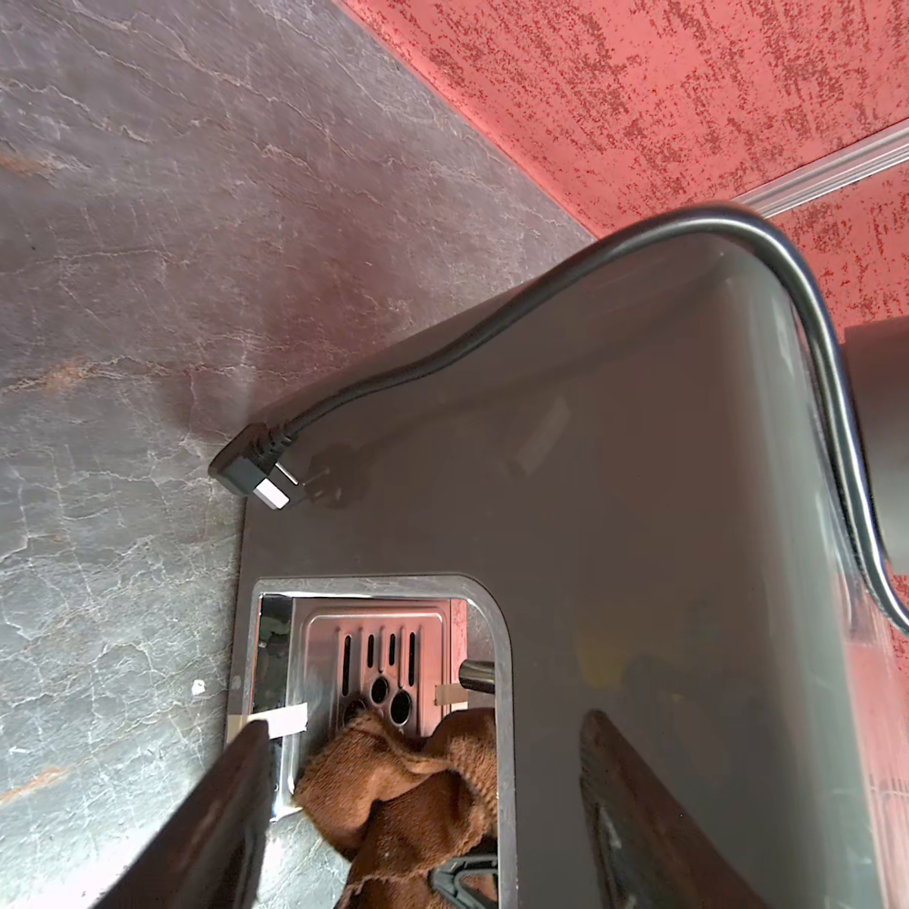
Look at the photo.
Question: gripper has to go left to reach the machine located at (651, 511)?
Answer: nope

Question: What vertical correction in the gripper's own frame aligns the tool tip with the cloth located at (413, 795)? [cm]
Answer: For the arm to point straight at the cloth located at (413, 795), its up/down shift in the gripper's own frame is 19.4 centimeters down.

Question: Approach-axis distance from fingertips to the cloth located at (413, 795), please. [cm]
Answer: Along the tool axis, the cloth located at (413, 795) sits beyond the tool tip by 10.7 centimeters.

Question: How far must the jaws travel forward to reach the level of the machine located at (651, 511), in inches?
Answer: Ignoring sideways offset, the machine located at (651, 511) is ahead of the fingertips along the gripper's axis by 1.9 inches.

